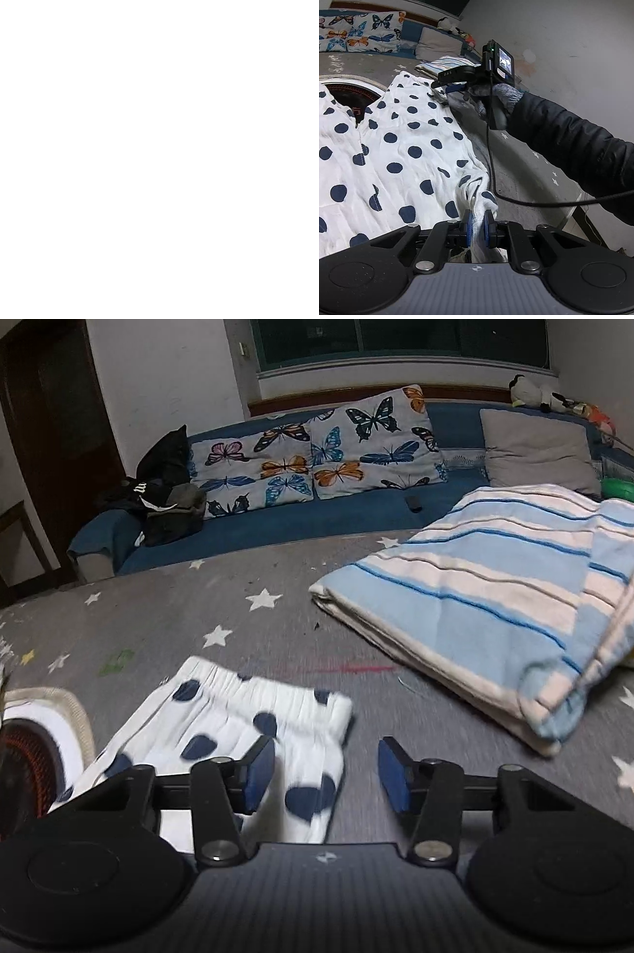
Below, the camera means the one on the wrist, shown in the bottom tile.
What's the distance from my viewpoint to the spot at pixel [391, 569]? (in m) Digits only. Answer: 0.258
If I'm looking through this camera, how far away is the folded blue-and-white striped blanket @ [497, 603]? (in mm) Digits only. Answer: 183
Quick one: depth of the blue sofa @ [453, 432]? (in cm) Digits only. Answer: 148.0
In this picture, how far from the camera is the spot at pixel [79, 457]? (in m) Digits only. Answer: 1.799
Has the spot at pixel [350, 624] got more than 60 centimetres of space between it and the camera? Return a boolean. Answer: False
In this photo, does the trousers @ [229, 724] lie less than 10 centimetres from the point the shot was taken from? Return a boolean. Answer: False
